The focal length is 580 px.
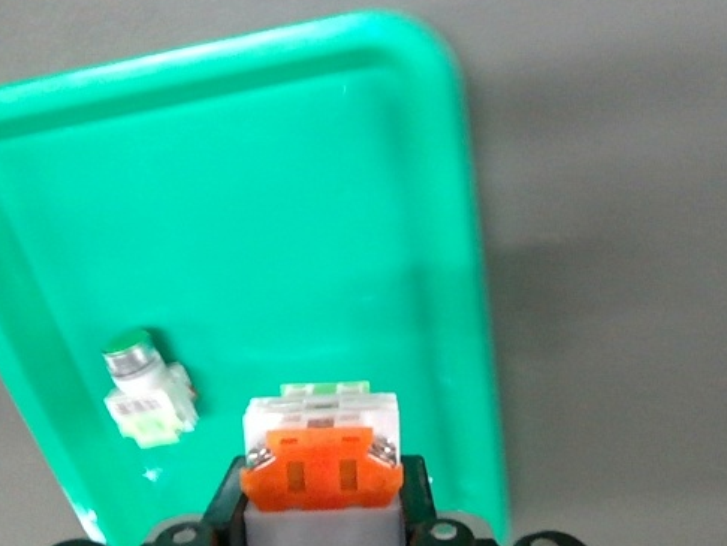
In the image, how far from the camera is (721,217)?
290mm

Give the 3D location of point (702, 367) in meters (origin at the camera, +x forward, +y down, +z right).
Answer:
(0.325, 0.054, 0.193)

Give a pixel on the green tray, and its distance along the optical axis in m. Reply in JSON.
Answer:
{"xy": [229, 169], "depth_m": 0.290}

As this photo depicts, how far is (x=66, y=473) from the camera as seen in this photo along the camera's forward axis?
34.0cm

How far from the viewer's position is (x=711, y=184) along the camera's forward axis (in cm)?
28.4

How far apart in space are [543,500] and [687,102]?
0.252 m

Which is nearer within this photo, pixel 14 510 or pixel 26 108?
pixel 26 108

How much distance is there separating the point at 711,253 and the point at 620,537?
0.207m

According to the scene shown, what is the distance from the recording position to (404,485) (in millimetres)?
138

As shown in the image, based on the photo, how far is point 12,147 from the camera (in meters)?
0.291

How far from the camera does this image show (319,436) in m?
0.129

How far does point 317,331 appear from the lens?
32.6 cm

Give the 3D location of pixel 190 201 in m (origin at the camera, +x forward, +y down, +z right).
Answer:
(0.298, -0.037, -0.088)

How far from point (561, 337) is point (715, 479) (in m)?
0.152

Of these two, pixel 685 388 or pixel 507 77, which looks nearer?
pixel 507 77

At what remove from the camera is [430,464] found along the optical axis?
14.23 inches

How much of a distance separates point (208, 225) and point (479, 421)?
18.2cm
